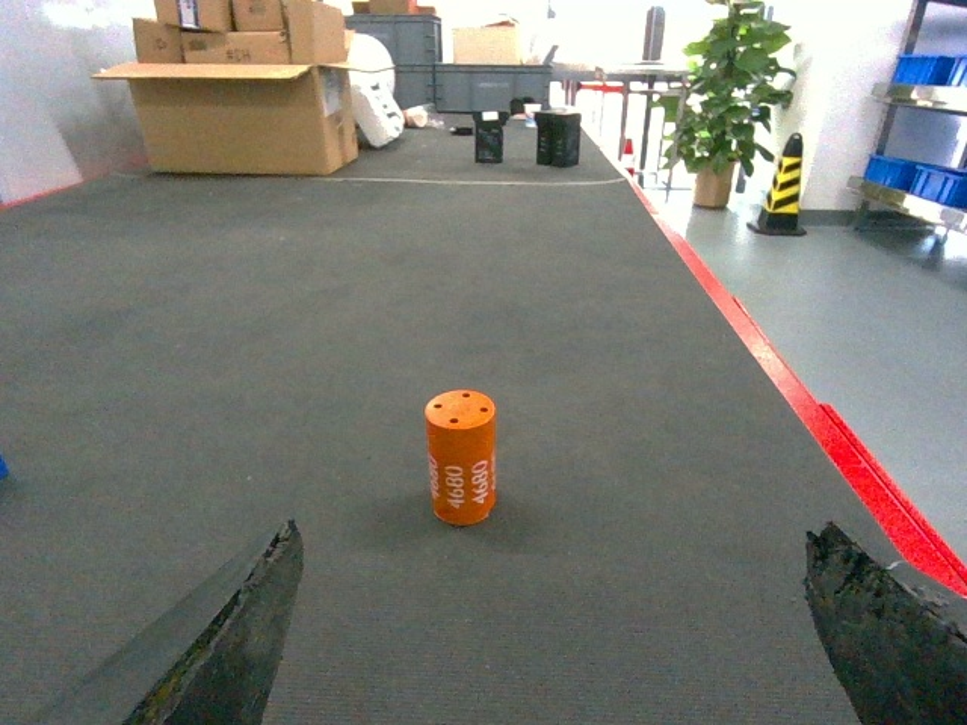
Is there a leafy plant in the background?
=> Yes, there is a leafy green plant in the background.
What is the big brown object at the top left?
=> It is an open cardboard box.
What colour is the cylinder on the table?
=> Orange.
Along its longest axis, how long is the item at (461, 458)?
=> 9.1 centimetres
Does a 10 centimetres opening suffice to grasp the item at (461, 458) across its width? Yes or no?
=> yes
